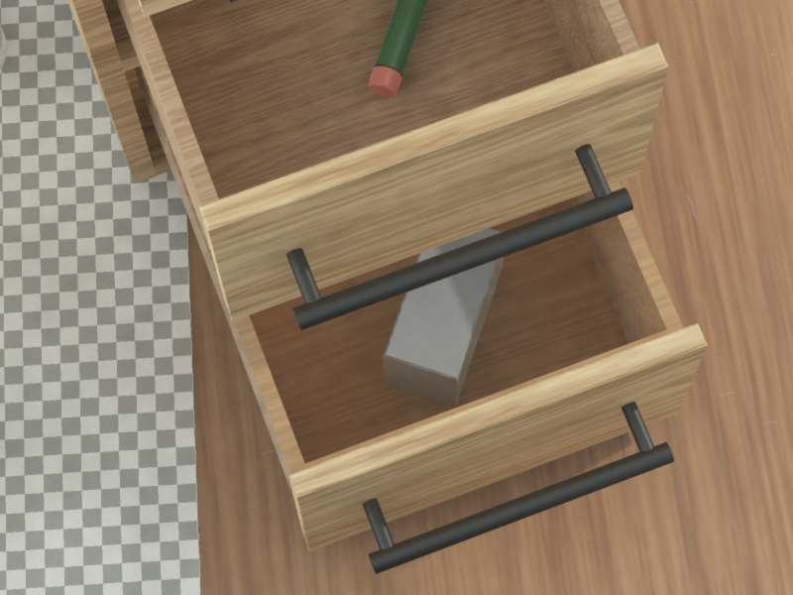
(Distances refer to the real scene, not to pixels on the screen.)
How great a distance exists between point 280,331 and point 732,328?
24.7cm

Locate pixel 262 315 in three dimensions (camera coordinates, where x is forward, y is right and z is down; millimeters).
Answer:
(1226, -73, 10)

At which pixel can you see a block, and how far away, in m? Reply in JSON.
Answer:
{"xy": [440, 328], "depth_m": 1.162}

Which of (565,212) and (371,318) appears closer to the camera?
(565,212)

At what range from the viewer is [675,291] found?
124.6 centimetres

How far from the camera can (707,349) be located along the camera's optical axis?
4.055 feet

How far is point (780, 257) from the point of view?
125.2 cm

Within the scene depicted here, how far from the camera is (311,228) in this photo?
995 millimetres

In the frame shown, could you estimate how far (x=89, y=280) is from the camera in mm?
1250

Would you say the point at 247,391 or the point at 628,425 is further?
the point at 247,391

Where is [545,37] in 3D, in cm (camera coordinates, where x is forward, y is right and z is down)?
(111.5, 7.4, -12.8)

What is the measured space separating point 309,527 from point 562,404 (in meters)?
0.146

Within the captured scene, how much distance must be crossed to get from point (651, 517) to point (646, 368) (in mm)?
150

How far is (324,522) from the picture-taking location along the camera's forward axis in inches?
44.68

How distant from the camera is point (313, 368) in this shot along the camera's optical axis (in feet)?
3.992

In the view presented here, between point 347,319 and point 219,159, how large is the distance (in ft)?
0.529

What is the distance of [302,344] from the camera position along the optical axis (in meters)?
1.221

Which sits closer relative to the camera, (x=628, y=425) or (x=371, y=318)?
(x=628, y=425)
